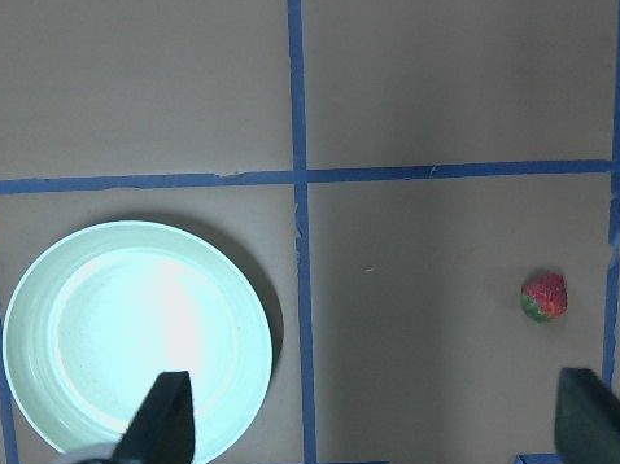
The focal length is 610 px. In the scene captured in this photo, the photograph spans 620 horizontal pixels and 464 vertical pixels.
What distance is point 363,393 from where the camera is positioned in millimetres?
477

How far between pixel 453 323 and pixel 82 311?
0.28m

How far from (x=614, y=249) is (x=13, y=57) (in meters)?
0.47

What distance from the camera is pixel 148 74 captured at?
0.44 metres

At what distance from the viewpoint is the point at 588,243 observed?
0.46 metres

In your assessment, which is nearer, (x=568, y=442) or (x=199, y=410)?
(x=568, y=442)

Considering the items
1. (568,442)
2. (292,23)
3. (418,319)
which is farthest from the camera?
(418,319)

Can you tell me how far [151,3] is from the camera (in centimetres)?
43.4

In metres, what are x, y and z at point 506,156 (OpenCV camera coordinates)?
(0.146, -0.057, 0.448)

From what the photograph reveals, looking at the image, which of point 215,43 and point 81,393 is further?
point 81,393

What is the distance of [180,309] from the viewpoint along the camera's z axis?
46.3cm

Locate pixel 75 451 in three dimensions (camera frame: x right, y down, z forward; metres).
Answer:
(-0.173, 0.162, 0.450)

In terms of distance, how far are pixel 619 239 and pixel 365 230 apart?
19.5cm

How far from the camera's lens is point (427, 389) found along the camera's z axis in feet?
1.56

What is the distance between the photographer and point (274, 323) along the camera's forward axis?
0.47 meters

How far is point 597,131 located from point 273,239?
254 millimetres

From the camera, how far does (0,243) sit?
1.514 ft

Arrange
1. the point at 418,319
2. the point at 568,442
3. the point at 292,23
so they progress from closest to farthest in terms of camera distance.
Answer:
the point at 568,442
the point at 292,23
the point at 418,319

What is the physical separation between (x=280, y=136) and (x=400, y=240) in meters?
0.12

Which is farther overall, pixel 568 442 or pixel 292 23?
pixel 292 23

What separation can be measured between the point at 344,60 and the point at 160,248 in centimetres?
19.1

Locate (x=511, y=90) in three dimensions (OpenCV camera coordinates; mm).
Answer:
(147, -104, 441)

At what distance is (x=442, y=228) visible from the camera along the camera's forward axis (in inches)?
17.99
